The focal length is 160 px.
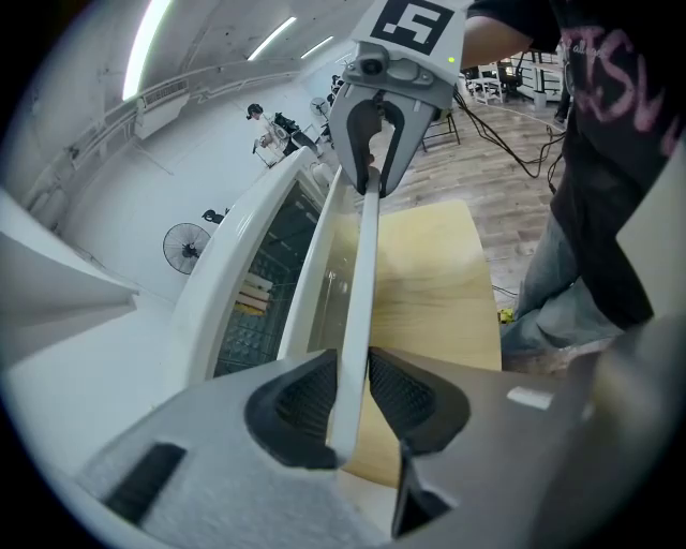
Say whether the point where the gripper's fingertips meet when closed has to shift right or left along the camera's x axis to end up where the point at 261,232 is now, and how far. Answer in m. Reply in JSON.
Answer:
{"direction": "left", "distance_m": 0.103}

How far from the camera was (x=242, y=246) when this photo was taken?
5.59 inches

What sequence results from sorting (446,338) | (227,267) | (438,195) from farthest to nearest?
(438,195)
(446,338)
(227,267)

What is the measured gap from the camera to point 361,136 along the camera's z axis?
0.142 meters

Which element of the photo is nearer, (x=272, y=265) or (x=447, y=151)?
(x=272, y=265)

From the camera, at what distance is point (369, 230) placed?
0.430 ft

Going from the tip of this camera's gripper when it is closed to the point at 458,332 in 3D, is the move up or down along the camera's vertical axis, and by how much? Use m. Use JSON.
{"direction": "down", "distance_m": 0.052}

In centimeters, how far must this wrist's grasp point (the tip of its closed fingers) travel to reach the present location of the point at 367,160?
17.5

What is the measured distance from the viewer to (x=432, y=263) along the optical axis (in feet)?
1.032

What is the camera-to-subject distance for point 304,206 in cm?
28.0

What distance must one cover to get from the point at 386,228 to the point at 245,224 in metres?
0.358

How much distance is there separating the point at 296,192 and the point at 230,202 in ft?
10.224

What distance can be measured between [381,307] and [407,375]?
0.272m

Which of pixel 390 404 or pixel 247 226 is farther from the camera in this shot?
pixel 247 226

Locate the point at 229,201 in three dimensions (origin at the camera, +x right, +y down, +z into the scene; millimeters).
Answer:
(-2095, -1224, 2374)

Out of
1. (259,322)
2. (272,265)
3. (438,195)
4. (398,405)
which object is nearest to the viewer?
(398,405)

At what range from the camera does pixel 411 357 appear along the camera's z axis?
81mm

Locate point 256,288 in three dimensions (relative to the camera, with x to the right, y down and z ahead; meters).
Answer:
(-0.172, 0.036, 0.280)

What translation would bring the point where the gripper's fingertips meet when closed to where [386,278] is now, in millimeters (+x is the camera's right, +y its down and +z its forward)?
(77, -35, 246)

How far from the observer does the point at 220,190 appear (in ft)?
7.301

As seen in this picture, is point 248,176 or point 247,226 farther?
point 248,176

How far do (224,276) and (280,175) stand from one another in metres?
0.155

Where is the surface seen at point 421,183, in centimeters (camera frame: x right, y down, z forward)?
(74.6, -87.7, 145.5)

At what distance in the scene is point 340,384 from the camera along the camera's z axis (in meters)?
0.090

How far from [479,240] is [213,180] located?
11.561 ft

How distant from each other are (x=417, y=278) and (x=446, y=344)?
0.456 feet

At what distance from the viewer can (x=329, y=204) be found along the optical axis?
14.7cm
